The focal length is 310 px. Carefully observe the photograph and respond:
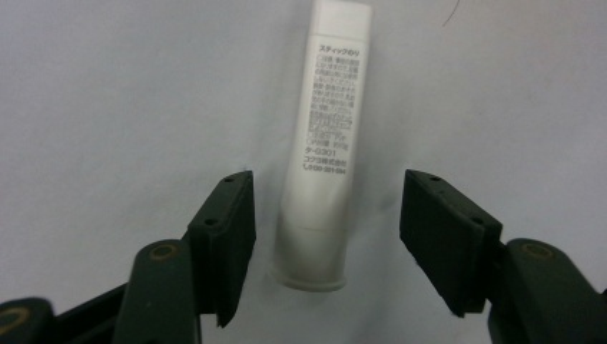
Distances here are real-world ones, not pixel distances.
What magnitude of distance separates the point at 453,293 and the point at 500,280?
12mm

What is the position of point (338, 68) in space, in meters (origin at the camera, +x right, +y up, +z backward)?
(0.011, 0.032, -0.094)

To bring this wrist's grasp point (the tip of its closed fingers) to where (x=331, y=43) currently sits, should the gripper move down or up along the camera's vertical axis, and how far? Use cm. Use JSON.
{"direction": "up", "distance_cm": 4.6}

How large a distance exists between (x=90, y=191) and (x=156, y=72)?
0.160 ft

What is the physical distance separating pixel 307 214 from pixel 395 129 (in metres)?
0.049

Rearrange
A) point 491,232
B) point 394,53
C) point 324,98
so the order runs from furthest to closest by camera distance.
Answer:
point 394,53
point 324,98
point 491,232

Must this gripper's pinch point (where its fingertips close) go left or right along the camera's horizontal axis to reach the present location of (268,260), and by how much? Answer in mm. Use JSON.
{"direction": "left", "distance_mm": 23}

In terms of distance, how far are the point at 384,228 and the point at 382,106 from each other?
0.046 meters

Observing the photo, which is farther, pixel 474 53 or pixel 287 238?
pixel 474 53

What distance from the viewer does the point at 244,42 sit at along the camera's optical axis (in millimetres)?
111

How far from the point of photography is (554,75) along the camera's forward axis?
0.119m

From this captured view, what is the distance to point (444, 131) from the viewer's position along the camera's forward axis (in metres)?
0.118

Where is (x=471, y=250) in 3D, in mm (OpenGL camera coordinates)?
(36, -17, -67)

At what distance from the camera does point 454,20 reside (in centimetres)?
11.6

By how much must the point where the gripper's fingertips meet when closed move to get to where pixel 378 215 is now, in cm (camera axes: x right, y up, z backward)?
(1.9, -0.9, -0.4)

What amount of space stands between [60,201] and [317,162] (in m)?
0.093

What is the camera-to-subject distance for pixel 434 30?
0.115m

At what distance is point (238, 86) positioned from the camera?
0.368 feet

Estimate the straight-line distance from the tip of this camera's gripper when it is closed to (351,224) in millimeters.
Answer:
15

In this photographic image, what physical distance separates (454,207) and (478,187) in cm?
5.5

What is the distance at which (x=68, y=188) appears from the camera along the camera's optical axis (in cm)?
11.0

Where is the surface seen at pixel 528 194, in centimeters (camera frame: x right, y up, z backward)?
(8.9, -0.9, -12.1)

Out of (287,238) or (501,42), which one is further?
(501,42)

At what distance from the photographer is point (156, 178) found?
112 millimetres

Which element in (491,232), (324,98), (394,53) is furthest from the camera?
(394,53)

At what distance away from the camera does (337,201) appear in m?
0.095

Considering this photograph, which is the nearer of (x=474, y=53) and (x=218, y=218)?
(x=218, y=218)
